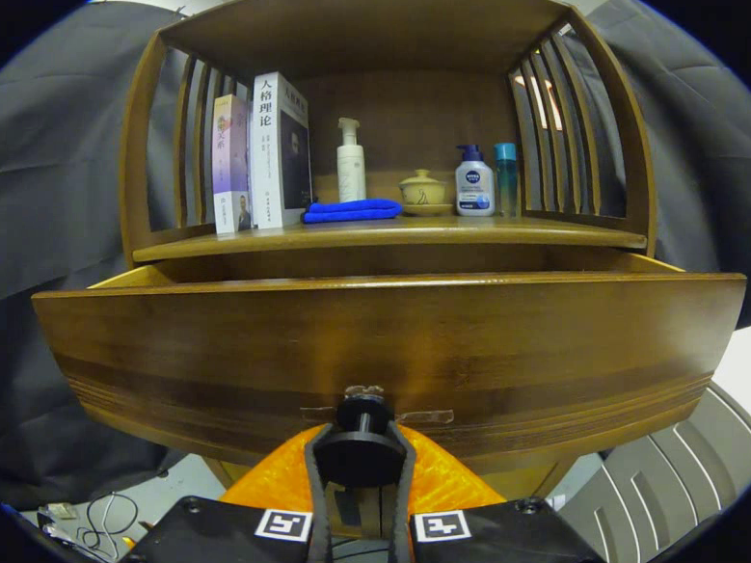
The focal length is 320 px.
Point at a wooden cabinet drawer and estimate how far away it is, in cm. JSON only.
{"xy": [388, 349], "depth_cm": 13.5}
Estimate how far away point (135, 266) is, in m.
0.270
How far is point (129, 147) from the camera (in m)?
0.228
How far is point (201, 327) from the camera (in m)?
0.139
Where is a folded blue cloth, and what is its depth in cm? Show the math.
Position in the image: (352, 210)
Edges: (304, 213), (401, 207)
Size in the image = sqrt((401 - 304)^2 + (213 - 207)^2) = 97 px
Actual size ≈ 13.3 cm
Depth = focal length * actual size / size in the image = 320 * 13.3 / 97 = 43.9 cm
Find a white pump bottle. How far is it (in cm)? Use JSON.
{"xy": [350, 162], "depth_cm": 43.8}
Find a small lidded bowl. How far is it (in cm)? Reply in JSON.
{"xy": [423, 191], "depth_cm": 43.0}
